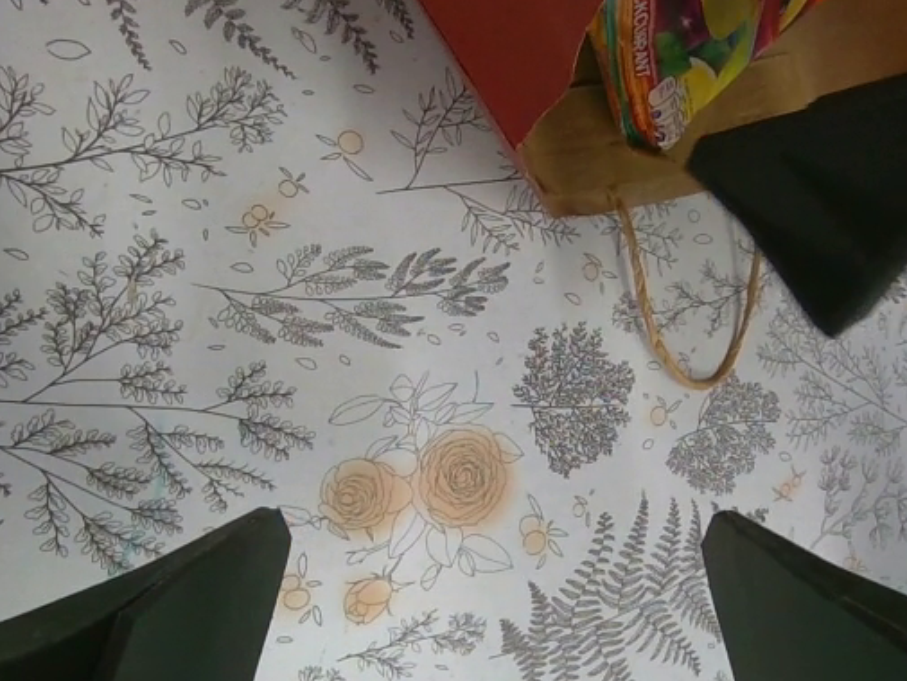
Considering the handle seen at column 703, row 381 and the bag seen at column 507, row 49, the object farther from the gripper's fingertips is the handle.
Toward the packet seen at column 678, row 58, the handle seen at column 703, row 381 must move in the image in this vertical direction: up.
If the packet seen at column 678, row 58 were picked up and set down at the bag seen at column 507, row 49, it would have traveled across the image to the left.
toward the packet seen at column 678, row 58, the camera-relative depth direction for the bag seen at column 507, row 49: farther
